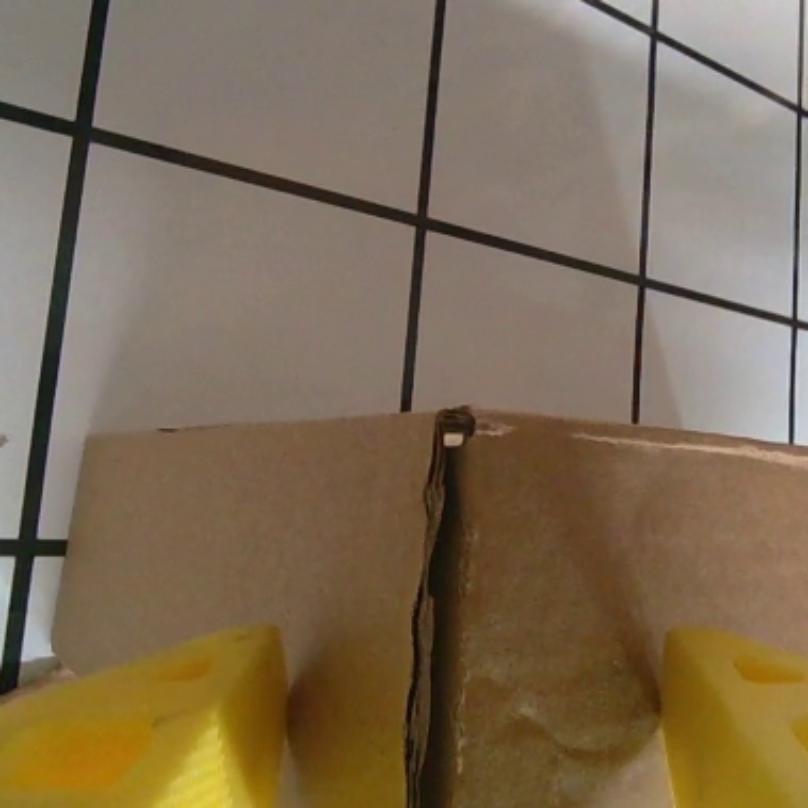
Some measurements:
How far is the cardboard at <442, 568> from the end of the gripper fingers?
1.8 cm

